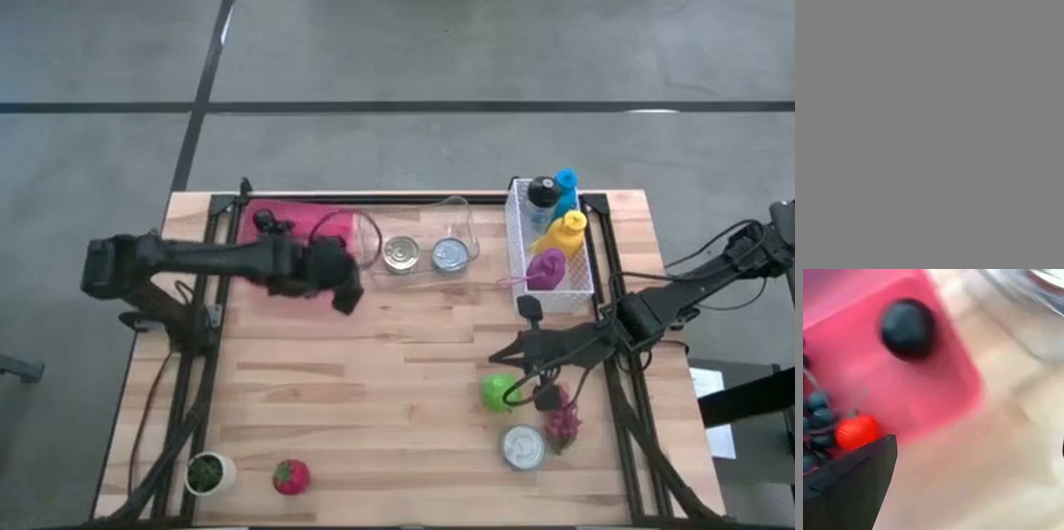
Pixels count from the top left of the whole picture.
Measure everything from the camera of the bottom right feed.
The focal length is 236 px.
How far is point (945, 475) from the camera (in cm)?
22.6
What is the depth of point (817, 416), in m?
0.208
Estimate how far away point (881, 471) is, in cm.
9.0
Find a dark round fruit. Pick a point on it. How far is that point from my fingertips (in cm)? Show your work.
Where the fingertips would meet: at (981, 442), depth: about 11.0 cm
Dark round fruit: at (908, 328), depth: about 19.9 cm
Ahead = object depth - fingertip depth = 19.9 - 11.0 = 8.9 cm
Right of the fingertips: about -5.4 cm
Down from the fingertips: about -8.1 cm
Straight-line distance = sqrt(ahead^2 + right^2 + down^2) = sqrt(8.9^2 + (-5.4)^2 + (-8.1)^2) = 13.2 cm
